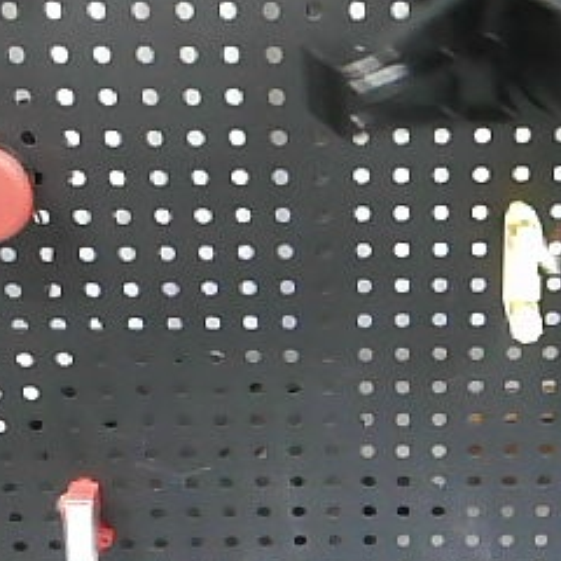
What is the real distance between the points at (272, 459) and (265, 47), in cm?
17.9
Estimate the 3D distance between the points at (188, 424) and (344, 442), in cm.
6.9
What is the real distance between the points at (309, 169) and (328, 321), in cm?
6.5
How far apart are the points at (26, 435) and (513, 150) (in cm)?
24.2
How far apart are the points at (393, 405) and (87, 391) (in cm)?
13.1
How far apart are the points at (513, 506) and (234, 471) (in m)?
0.126
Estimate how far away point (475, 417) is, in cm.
50.1
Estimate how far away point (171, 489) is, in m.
0.514
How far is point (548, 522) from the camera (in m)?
0.522
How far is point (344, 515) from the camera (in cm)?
52.3
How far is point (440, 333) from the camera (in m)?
0.486
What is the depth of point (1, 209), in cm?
43.2
